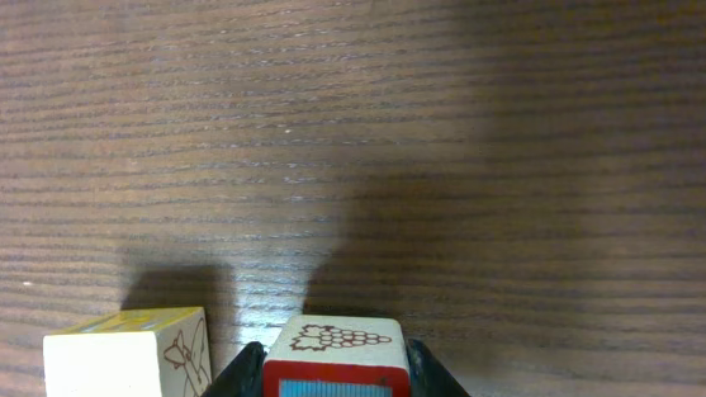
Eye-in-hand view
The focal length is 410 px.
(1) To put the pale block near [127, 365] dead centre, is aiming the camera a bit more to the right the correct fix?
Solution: No.
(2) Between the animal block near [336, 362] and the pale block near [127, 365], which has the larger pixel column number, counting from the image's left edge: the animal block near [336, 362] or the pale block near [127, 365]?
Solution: The animal block.
